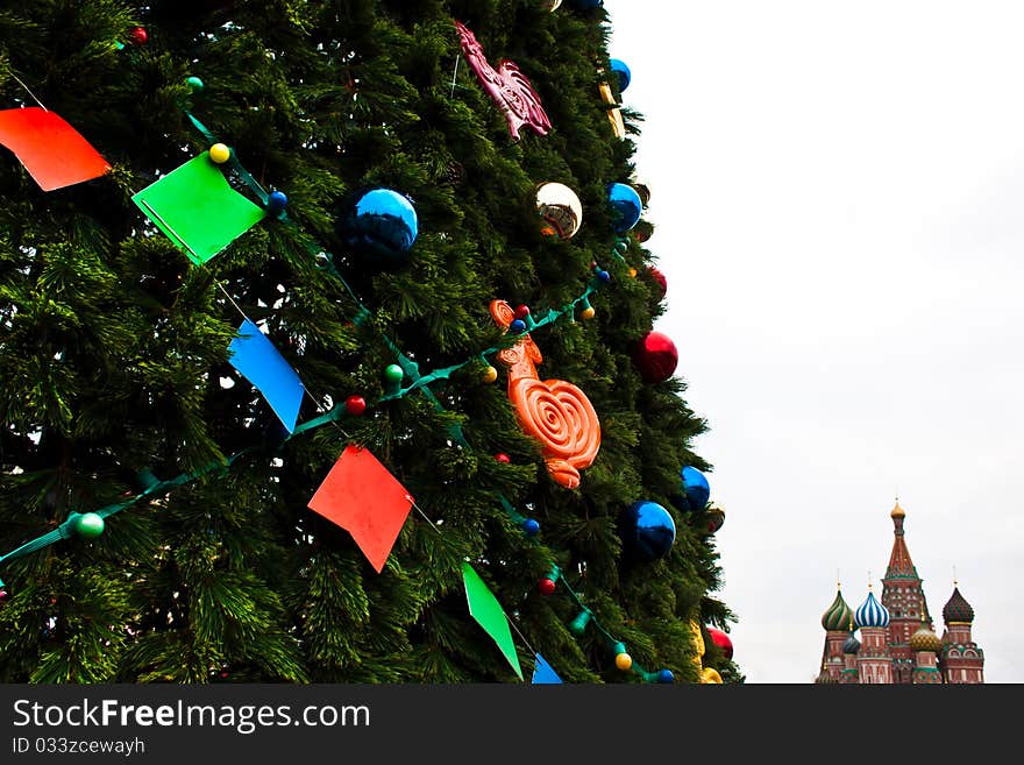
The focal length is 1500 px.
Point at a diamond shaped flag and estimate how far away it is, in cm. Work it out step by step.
Pixel: (198, 209)
Edge pixels: (143, 189), (251, 227)
Apparent span = √((251 − 143)² + (227 − 189)²) = 114 px
Physical span ≈ 36.4 cm
Depth = focal length × physical span ÷ apparent span = 1500 × 36.4 ÷ 114 = 478.9 cm
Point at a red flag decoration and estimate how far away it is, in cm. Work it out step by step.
Pixel: (364, 503)
Edge pixels: (340, 457), (390, 553)
Apparent span = √((390 − 340)² + (553 − 457)²) = 108 px
Physical span ≈ 35.0 cm
Depth = focal length × physical span ÷ apparent span = 1500 × 35.0 ÷ 108 = 486.1 cm
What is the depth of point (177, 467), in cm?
464.3
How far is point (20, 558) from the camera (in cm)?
431.5
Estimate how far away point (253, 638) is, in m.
4.44
